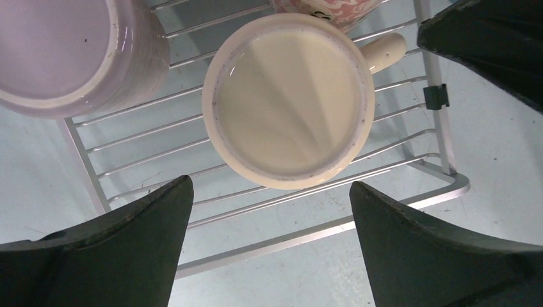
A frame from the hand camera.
the surface at 159,41 observed depth	0.196 metres
the surface at 479,62 depth value	0.132 metres
the surface at 234,15 distance from lens	0.263 metres
the surface at 52,74 observed depth	0.149 metres
range to the surface at 211,156	0.293 metres
